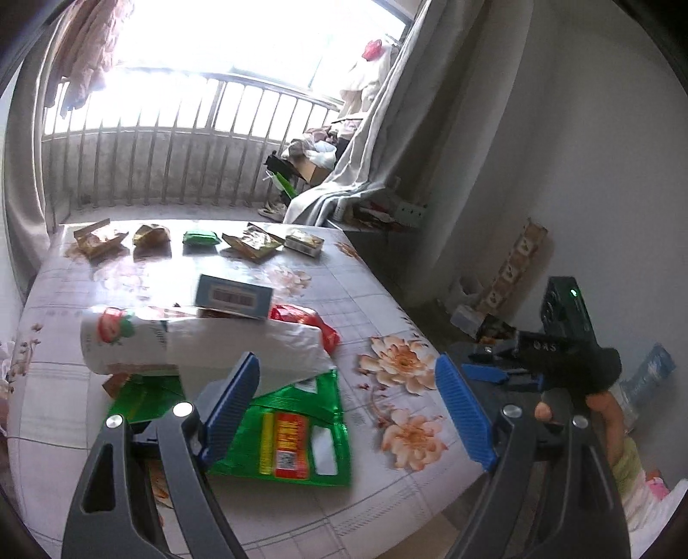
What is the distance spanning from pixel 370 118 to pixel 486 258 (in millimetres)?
1254

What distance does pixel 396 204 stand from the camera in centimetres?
125.7

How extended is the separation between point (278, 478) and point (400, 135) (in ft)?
4.065

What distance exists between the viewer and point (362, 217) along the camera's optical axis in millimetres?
1180

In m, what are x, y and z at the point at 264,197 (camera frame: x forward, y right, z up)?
(2.141, -0.697, 0.784)

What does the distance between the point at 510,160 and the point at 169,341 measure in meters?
1.761

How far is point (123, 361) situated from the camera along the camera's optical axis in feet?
0.521

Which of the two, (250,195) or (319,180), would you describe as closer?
(319,180)

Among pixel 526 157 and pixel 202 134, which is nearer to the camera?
pixel 526 157

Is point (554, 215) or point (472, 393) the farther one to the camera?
point (554, 215)

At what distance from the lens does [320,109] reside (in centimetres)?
184.9

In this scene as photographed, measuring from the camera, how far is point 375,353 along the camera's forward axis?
36.2 cm

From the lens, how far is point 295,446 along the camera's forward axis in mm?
191

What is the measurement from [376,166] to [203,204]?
4.873ft

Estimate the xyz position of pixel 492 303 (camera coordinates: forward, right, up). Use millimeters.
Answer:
(1530, 963, -103)

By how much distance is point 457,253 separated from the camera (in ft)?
4.930

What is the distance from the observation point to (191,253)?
1.371ft
